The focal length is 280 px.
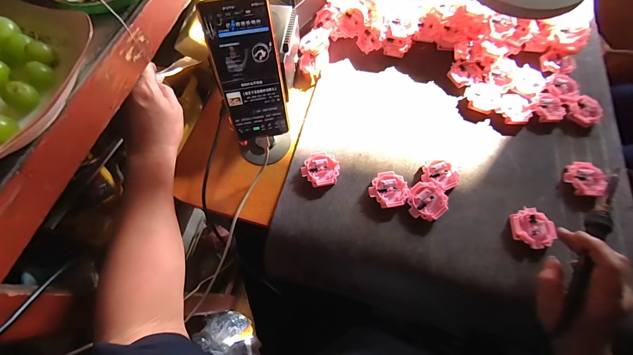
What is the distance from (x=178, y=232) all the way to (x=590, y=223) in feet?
1.642

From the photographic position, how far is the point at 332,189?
413 millimetres

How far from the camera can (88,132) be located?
29.4 cm

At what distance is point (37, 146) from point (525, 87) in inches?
26.19

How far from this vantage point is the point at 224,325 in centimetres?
90.2

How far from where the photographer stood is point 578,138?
472mm

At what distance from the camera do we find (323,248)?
0.386 metres

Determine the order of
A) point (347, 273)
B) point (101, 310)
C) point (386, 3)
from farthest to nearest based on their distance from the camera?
point (386, 3), point (347, 273), point (101, 310)

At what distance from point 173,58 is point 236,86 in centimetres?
21.3

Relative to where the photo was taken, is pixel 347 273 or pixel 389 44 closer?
pixel 347 273

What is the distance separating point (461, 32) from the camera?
517mm

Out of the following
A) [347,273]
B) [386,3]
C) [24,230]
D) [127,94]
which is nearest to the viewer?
[24,230]

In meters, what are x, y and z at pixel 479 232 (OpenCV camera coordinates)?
(0.225, 0.077, 0.390)

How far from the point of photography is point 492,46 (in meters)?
0.481

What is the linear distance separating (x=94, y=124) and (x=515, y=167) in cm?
56.2

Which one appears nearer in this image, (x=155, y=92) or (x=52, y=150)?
(x=52, y=150)

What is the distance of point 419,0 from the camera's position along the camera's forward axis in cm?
51.1

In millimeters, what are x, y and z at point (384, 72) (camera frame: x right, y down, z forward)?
(123, -191, 511)

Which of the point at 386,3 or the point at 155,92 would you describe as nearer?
the point at 155,92

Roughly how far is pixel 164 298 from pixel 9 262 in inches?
5.36

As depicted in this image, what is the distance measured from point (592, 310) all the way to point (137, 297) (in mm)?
482

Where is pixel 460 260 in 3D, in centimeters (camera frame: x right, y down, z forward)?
(19.1, 11.1, 37.2)

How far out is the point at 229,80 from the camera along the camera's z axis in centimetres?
34.0
